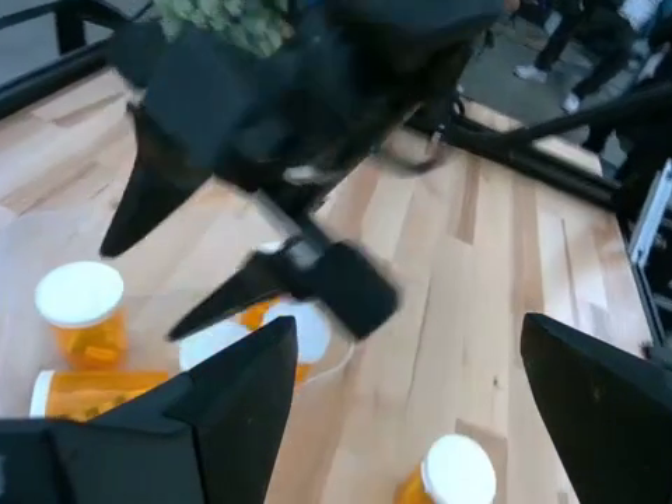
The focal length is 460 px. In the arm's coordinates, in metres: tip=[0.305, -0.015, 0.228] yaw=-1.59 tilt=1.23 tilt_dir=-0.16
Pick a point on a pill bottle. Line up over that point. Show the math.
Pill bottle: at (79, 294)
Going straight down, the gripper lands: below the picture
Offset right in the picture ≈ -0.134 m
Offset up in the picture ≈ 0.113 m
Picture right, in the arm's axes = (cos(yaw), sin(yaw)) = (cos(-1.59), sin(-1.59)) = (-0.019, -1.000)
Picture up, in the arm's axes = (-sin(yaw), cos(yaw)) = (1.000, -0.019)
Move = offset right × picture right + offset up × picture up = -0.134 × (-0.019, -1.000) + 0.113 × (1.000, -0.019) = (0.116, 0.132) m
New position = tip + move = (0.305, -0.015) + (0.116, 0.132) = (0.421, 0.117) m
Distance to move = √(0.116² + 0.132²) = 0.176 m
Lined up to begin with (within 0.02 m)? 0.176 ≥ 0.02, so no
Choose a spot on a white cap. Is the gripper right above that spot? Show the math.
White cap: at (458, 469)
Going straight down, the gripper lands: below the picture
Offset right in the picture ≈ 0.103 m
Offset up in the picture ≈ 0.049 m
Picture right, in the arm's axes = (cos(yaw), sin(yaw)) = (cos(-1.59), sin(-1.59)) = (-0.019, -1.000)
Picture up, in the arm's axes = (-sin(yaw), cos(yaw)) = (1.000, -0.019)
Move = offset right × picture right + offset up × picture up = 0.103 × (-0.019, -1.000) + 0.049 × (1.000, -0.019) = (0.047, -0.104) m
New position = tip + move = (0.305, -0.015) + (0.047, -0.104) = (0.352, -0.119) m
Distance to move = √(0.047² + (-0.104)²) = 0.114 m
Lined up (within 0.02 m)? 0.114 ≥ 0.02, so no
